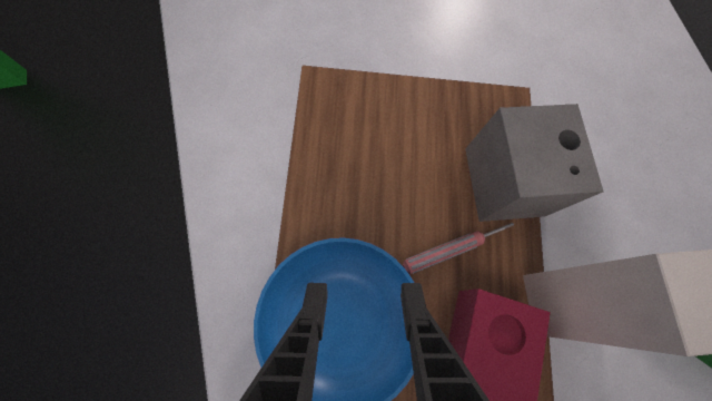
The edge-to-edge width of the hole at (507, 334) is 1.1 in.
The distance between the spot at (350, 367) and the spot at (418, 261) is 4.1 in.
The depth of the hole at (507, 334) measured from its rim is 0.3 in.
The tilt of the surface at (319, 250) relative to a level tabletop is 55 deg.
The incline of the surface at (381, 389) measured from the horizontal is 53 deg.
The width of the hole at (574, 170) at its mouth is 0.3 in.
